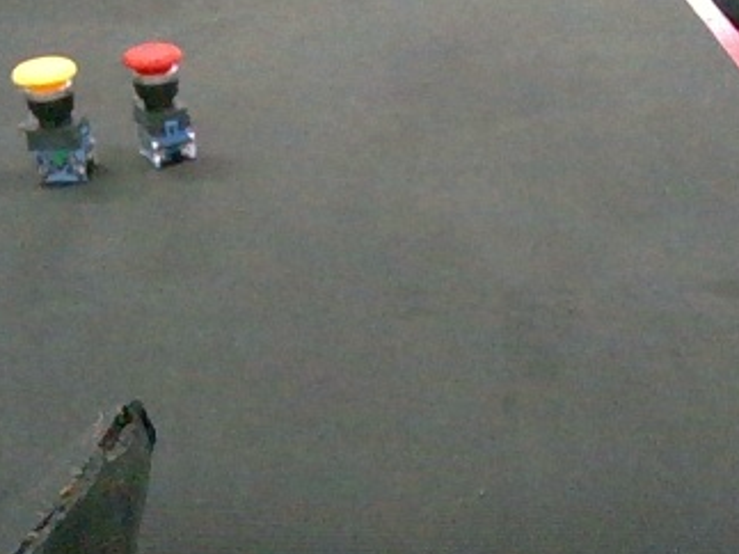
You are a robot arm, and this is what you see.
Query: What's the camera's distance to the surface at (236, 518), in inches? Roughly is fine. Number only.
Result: 15
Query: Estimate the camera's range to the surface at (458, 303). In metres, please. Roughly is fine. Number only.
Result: 0.51
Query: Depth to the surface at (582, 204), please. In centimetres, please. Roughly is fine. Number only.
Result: 60
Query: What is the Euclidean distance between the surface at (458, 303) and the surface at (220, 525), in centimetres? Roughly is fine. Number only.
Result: 18
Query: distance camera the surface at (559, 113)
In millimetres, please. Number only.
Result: 730
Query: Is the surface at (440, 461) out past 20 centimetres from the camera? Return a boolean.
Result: true
